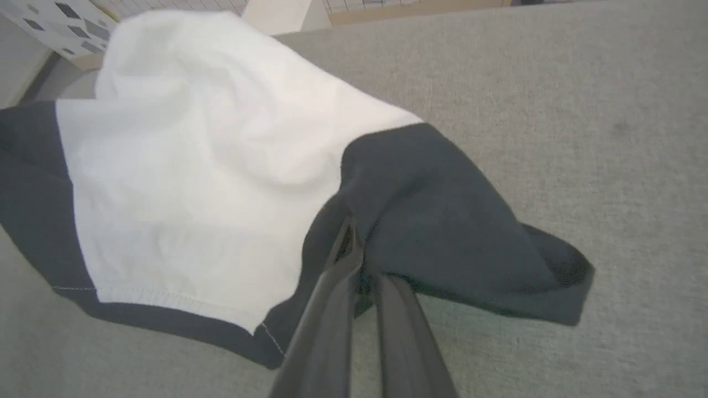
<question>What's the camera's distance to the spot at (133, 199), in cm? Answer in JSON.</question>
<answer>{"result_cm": 20.7}</answer>
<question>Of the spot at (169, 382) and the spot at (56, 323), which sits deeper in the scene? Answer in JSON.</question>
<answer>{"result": "spot at (56, 323)"}</answer>
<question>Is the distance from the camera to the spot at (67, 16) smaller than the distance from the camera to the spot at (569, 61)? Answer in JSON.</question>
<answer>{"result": false}</answer>
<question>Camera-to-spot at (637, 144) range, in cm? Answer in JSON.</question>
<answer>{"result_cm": 15.4}</answer>
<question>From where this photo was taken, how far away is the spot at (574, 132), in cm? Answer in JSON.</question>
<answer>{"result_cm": 16.6}</answer>
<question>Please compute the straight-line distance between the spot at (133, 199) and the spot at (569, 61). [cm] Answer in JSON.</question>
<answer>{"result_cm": 34.0}</answer>
